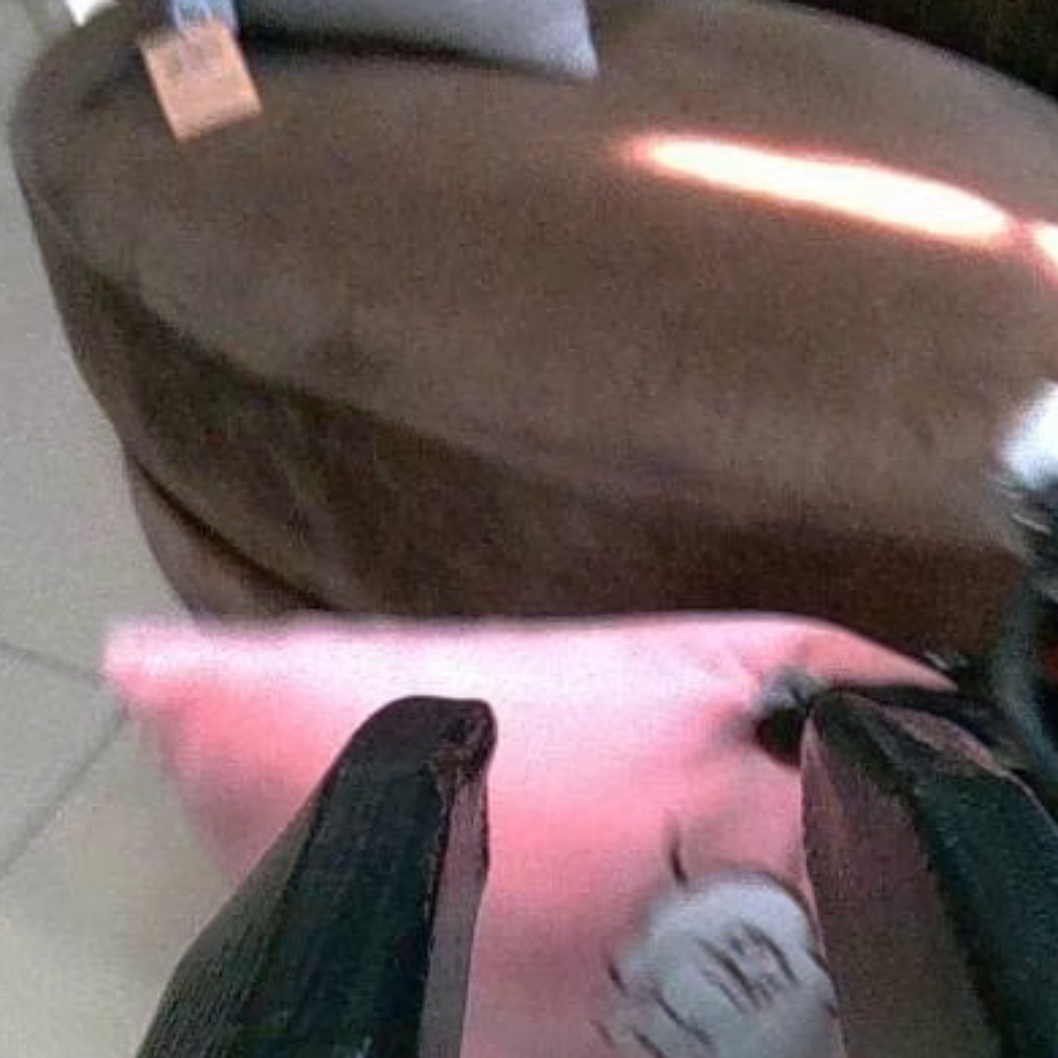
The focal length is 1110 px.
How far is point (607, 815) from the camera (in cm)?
34.7
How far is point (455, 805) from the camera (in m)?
0.08
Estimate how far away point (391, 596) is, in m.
0.55
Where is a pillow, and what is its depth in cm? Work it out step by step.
Position in the image: (531, 25)
Edges: (282, 31), (588, 31)
Apparent span = 588 - 282 = 306 px
True span ≈ 15.1 cm
Depth = focal length * true span / apparent span = 1110 * 15.1 / 306 = 54.8 cm
